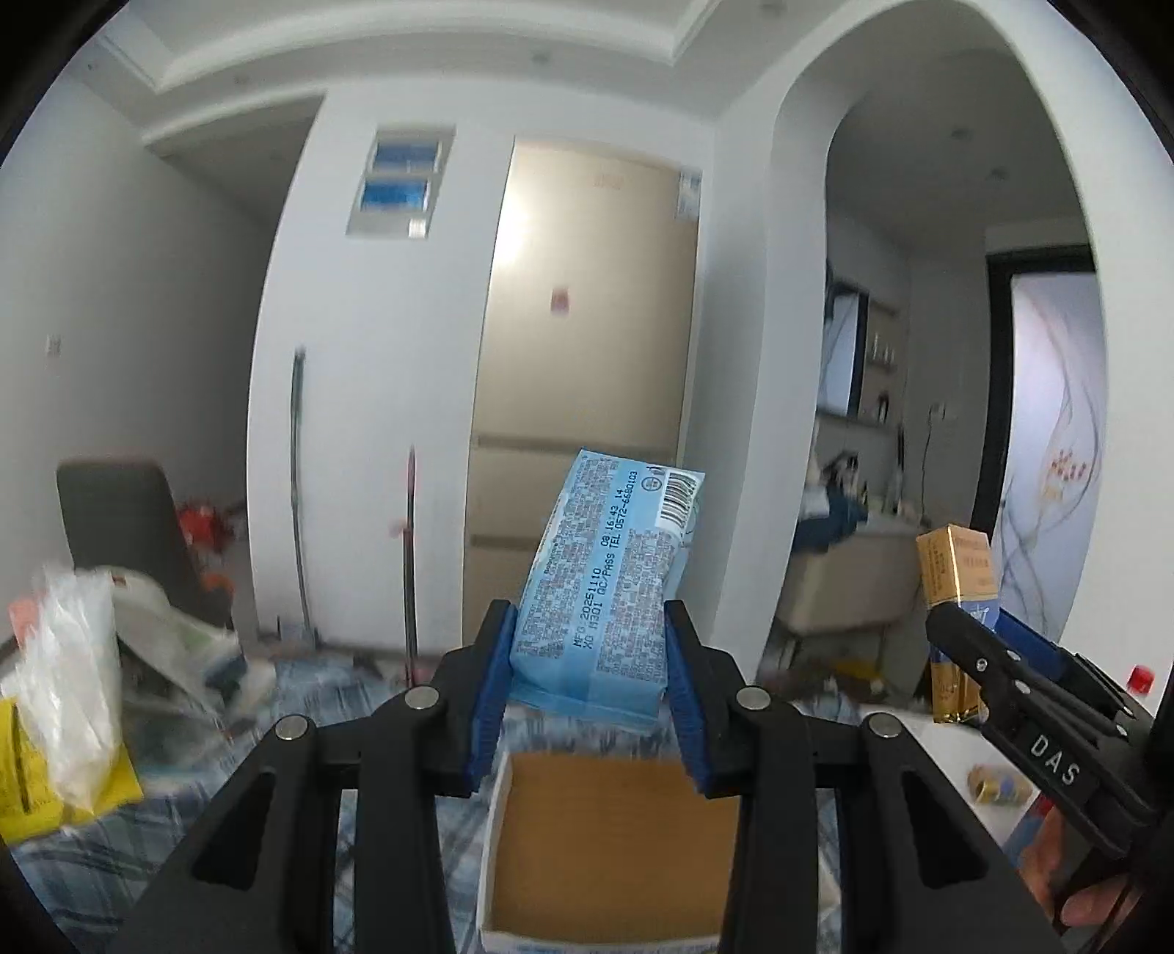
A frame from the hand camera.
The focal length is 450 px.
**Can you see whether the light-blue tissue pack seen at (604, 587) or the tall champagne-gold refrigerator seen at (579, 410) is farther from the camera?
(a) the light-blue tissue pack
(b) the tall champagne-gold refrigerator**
b

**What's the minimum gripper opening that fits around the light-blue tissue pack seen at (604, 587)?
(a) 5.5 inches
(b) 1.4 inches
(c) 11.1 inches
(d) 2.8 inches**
b

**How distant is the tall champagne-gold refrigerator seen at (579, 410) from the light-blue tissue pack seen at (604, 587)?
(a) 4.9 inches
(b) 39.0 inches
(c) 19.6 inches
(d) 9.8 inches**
b

